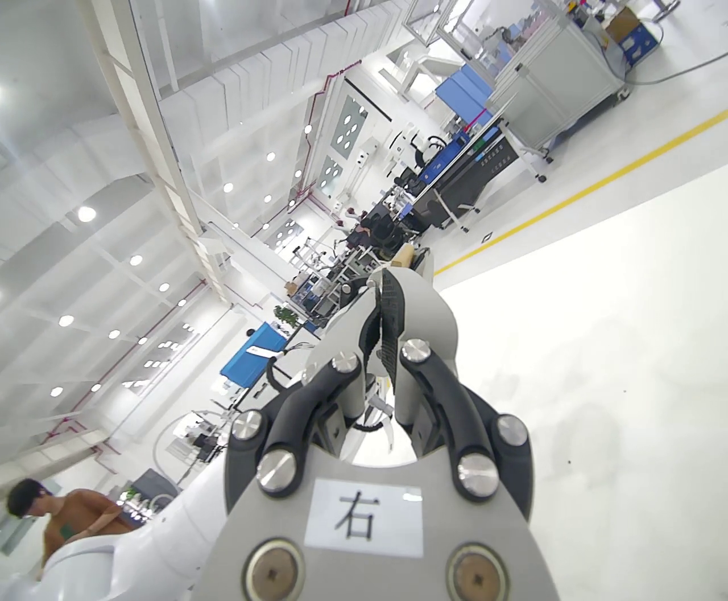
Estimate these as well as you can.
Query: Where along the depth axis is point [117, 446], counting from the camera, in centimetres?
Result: About 461.5 centimetres.
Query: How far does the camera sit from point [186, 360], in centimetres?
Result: That's 545.9 centimetres.
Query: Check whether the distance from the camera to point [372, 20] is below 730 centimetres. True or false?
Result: true
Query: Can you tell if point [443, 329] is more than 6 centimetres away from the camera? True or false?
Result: true
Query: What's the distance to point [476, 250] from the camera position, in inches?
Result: Close to 103.3 inches.
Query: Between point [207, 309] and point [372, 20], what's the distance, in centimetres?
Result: roughly 622.6 centimetres
